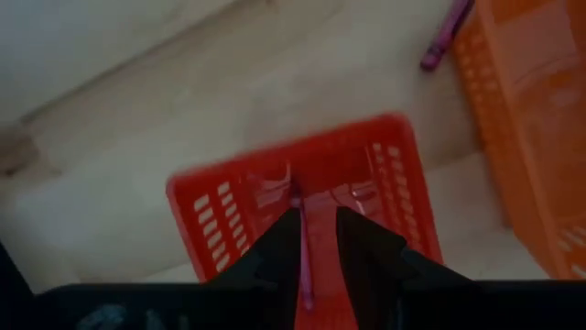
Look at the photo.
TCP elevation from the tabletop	8.1 centimetres
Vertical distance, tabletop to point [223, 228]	3.0 centimetres
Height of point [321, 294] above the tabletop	0.0 centimetres
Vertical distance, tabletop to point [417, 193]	5.8 centimetres
